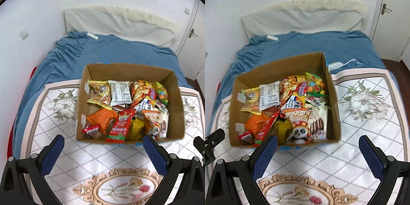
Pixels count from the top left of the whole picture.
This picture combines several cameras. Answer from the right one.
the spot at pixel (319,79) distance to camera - 31 centimeters
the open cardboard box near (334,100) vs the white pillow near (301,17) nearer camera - the open cardboard box
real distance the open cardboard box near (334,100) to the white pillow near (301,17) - 116 centimeters
